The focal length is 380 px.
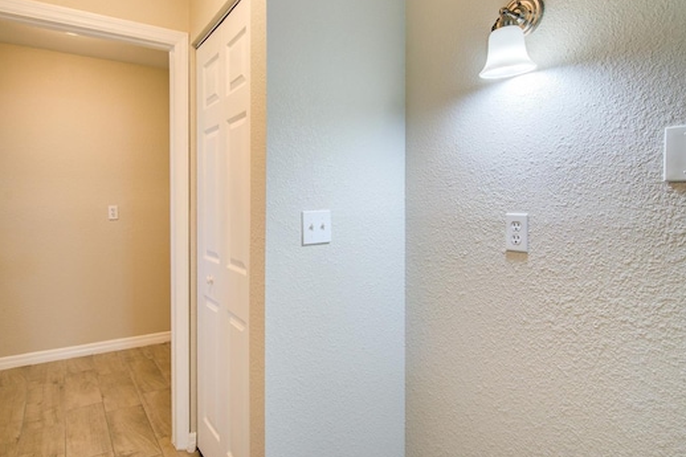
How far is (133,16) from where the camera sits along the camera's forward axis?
1.70 meters

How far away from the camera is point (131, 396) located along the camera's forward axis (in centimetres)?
242

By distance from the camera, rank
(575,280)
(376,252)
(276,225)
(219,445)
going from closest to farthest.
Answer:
1. (575,280)
2. (276,225)
3. (376,252)
4. (219,445)

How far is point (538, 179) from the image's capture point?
3.44 ft

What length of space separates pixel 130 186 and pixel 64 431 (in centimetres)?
182

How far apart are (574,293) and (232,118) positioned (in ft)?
4.06

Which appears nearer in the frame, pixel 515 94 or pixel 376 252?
pixel 515 94

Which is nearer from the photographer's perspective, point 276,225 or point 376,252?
point 276,225

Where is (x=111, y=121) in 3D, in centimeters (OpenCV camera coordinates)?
(-189, -88, 293)

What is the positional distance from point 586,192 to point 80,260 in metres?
3.33

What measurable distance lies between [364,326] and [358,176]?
529mm

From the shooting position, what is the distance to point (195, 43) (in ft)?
5.85

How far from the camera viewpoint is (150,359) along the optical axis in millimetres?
2967

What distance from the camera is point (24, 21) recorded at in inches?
59.1

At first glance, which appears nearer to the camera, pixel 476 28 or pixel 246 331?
pixel 476 28

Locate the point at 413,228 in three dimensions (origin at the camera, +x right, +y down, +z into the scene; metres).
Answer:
(0.25, 0.00, 1.41)

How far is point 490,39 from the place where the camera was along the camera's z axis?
0.98m

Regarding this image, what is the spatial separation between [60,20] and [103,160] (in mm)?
1609

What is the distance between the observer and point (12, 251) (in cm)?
265

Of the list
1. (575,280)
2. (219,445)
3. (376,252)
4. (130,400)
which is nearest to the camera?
(575,280)

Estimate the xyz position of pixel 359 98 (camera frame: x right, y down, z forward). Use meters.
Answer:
(0.05, -0.45, 1.31)

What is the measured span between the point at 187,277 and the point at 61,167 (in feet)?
5.89

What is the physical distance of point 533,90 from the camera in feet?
3.42
